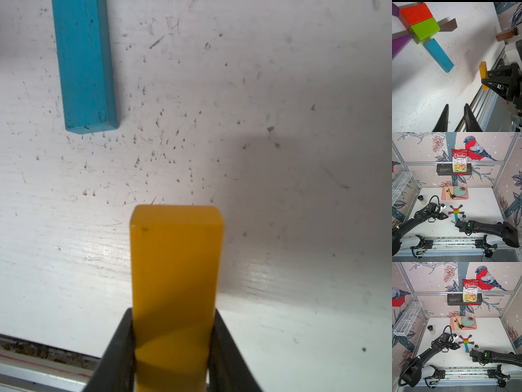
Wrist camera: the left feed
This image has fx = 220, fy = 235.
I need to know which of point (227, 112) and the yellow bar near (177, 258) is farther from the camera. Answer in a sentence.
Between point (227, 112) and the yellow bar near (177, 258), the more distant from the lens is point (227, 112).

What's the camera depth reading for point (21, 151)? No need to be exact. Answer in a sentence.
Along the camera's viewing axis, point (21, 151) is 14cm out.

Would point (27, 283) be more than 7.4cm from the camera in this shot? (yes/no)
Yes.

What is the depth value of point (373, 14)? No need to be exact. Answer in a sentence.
Point (373, 14) sits 13cm from the camera.

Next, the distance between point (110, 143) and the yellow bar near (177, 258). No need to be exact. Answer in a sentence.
The actual distance between point (110, 143) and the yellow bar near (177, 258) is close to 10cm.

